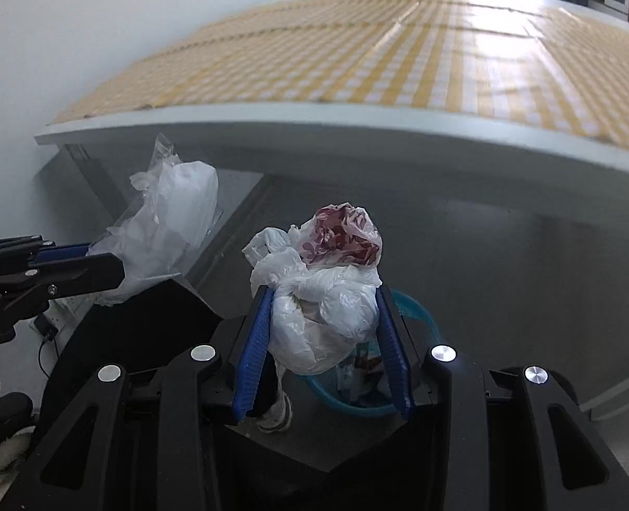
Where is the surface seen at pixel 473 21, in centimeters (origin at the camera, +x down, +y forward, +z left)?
(-32.8, 32.4, -22.9)

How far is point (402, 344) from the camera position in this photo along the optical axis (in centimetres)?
8.6

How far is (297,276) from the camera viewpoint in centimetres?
12.0

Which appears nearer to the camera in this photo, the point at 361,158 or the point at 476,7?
the point at 361,158

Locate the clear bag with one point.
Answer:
(169,221)

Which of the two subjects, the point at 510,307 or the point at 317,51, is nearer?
the point at 317,51

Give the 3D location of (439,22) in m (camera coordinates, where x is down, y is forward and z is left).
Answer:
(-0.312, 0.325, -0.172)

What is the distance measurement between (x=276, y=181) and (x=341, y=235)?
1276mm

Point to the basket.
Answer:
(414, 309)

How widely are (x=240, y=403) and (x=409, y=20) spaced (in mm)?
481

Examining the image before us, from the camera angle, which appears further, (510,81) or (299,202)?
(299,202)

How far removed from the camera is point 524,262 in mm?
871

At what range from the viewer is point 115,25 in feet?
1.682

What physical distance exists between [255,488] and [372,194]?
1.068 m

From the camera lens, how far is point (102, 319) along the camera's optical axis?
37.1 cm

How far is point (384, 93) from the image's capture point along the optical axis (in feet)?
0.631

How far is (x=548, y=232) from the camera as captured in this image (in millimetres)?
907

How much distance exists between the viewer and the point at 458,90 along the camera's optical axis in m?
0.183

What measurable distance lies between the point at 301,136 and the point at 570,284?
101.6 centimetres
